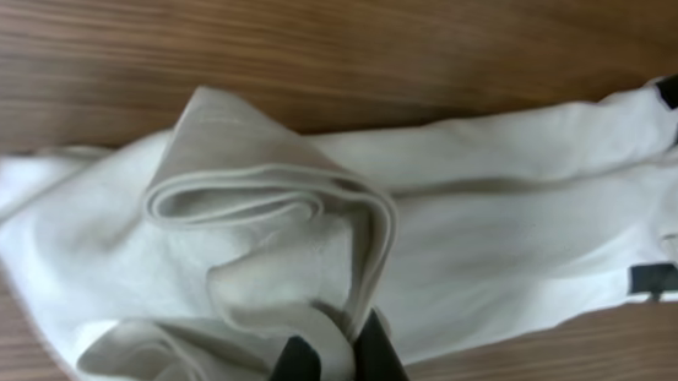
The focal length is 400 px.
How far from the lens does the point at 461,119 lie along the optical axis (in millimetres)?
205

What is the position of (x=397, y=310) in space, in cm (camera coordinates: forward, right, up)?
(21.5, 3.2, -6.5)

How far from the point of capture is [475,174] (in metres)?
0.20

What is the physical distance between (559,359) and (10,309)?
0.33 metres

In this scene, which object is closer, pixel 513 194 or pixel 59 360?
pixel 59 360

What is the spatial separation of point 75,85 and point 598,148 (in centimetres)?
26.5

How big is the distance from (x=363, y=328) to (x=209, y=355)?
4.37 inches

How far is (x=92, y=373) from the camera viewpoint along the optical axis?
15.3 centimetres

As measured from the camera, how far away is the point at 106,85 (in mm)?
152

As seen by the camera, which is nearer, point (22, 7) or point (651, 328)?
point (22, 7)

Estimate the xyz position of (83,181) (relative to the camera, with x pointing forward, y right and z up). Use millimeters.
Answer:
(145, -93, 3)

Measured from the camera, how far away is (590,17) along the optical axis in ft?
0.70

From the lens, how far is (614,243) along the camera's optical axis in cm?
24.9

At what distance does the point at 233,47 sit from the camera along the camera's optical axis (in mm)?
162

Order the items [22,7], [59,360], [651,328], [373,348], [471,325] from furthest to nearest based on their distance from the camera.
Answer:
[651,328] > [471,325] > [59,360] > [22,7] > [373,348]

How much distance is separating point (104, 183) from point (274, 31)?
0.09 metres

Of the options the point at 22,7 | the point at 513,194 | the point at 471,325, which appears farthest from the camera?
the point at 471,325

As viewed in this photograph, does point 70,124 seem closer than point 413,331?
Yes

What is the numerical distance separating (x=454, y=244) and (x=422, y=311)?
1.70 inches

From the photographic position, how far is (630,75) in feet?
0.77

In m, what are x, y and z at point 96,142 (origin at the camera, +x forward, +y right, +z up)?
(0.156, -0.095, 0.019)

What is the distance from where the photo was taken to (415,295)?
21.6 centimetres

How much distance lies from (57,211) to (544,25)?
0.24 metres
